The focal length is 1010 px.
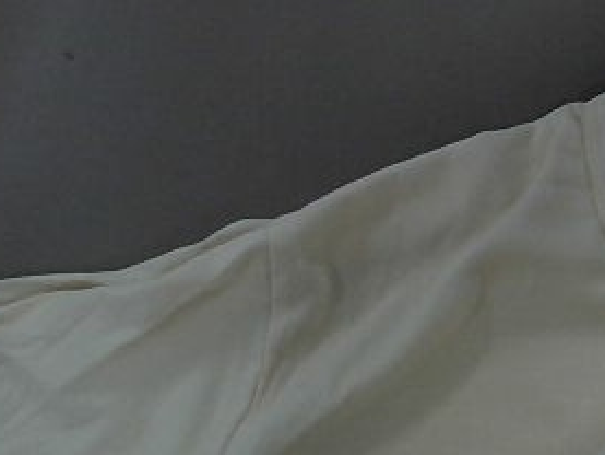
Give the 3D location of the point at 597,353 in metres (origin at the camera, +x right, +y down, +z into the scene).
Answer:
(0.092, 0.039, 0.313)

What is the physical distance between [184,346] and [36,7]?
15.7 centimetres

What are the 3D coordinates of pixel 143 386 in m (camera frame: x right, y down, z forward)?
(-0.053, 0.053, 0.338)

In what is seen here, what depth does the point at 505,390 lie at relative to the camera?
1.031 ft

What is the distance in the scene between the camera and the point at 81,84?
0.386 meters

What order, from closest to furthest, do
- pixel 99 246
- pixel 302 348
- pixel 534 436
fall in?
pixel 534 436 < pixel 302 348 < pixel 99 246

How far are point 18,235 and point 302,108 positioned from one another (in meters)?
0.113

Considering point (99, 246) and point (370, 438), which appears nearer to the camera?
point (370, 438)

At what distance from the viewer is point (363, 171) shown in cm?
35.2

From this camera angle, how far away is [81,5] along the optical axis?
399 mm

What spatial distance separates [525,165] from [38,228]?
0.574 ft

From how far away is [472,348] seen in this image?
32.1 centimetres

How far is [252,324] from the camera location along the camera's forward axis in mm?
338

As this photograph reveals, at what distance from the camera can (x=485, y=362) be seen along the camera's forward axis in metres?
0.319

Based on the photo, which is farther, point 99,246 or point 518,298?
point 99,246

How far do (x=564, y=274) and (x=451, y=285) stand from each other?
0.036m

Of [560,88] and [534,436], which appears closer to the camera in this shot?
[534,436]

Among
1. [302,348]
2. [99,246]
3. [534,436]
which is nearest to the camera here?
[534,436]

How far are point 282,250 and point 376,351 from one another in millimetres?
47

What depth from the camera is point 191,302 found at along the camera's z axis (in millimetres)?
344

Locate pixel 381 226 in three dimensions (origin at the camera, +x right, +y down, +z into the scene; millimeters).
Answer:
(27, 0, 340)

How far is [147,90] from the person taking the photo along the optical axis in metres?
0.379
